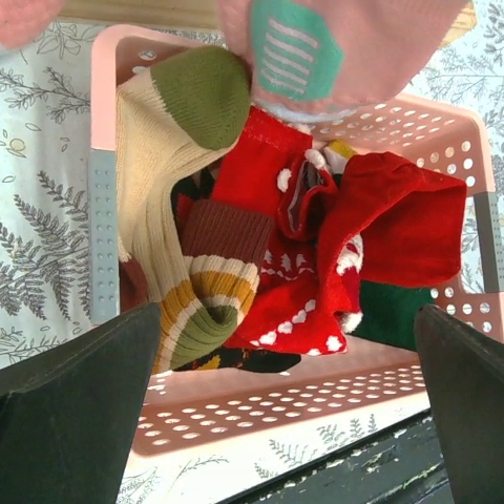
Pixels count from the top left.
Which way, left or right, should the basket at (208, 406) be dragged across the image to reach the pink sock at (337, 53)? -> right
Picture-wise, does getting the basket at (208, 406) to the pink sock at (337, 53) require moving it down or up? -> up
